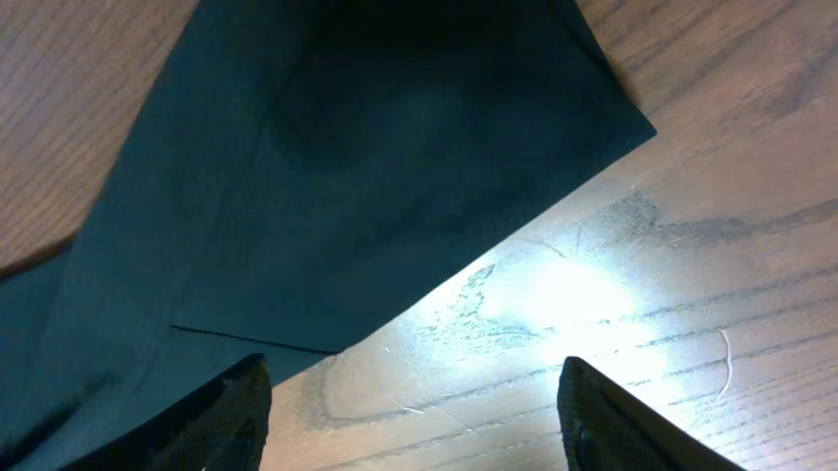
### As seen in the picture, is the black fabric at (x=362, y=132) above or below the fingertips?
Above.

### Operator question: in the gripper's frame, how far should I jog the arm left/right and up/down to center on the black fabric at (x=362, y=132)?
0.7 in to the left, then 1.6 in up.

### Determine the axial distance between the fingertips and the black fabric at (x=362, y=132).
3.0 in.

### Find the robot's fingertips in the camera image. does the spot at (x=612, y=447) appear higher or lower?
Lower.

